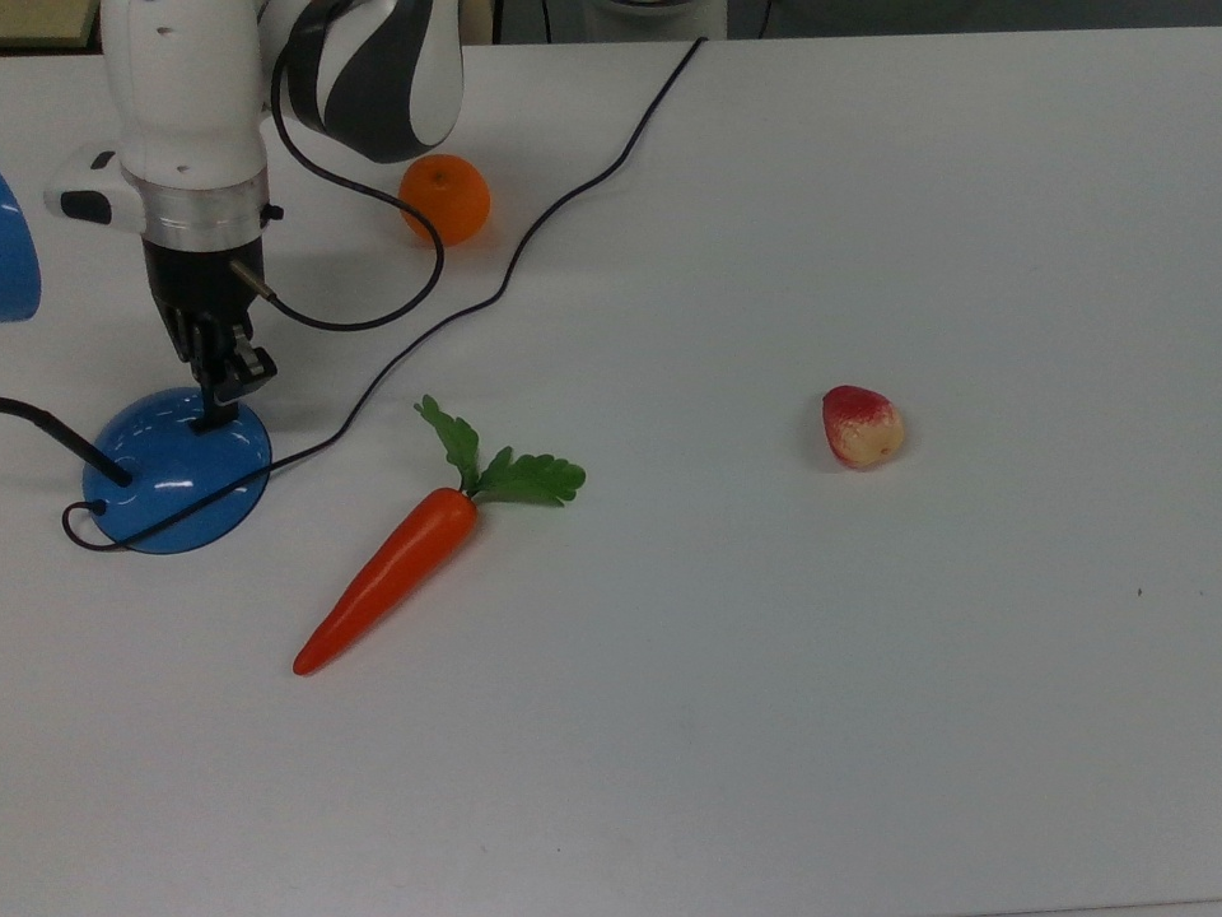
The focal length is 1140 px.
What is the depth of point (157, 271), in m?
0.759
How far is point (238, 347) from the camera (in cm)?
80.1
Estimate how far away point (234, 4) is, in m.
0.653
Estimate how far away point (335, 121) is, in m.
0.731
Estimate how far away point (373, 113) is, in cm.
71.7
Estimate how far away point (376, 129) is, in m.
0.725
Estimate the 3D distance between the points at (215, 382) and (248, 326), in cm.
6.8
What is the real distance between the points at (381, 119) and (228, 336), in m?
0.198
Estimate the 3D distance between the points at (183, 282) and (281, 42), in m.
0.171
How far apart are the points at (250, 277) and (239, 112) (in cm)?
12.8
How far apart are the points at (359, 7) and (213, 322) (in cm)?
24.4
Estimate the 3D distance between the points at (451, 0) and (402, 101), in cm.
7.6
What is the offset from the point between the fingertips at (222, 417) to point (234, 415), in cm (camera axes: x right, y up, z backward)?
1.5, 0.1, 1.1
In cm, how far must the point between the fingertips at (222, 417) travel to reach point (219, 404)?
2.8
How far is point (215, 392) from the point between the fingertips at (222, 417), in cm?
4.5
